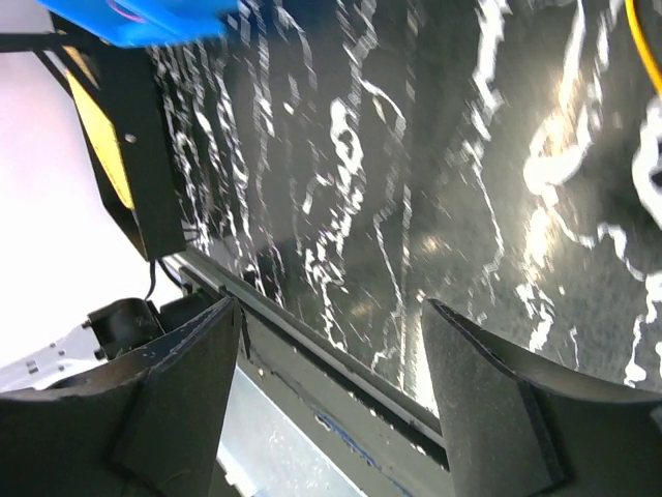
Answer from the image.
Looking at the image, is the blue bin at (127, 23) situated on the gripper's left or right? left
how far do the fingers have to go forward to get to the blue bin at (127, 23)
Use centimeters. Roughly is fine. 30
